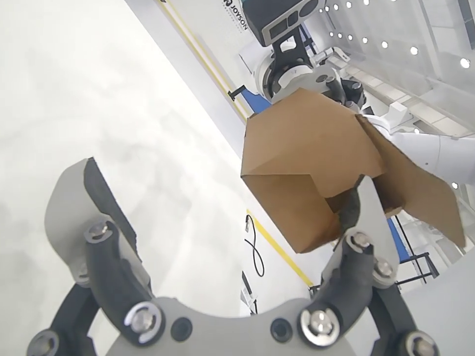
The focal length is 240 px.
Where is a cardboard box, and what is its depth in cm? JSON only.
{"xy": [307, 149], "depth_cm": 13.5}
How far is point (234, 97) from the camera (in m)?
3.146
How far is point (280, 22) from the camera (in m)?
0.190
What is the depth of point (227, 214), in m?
0.526
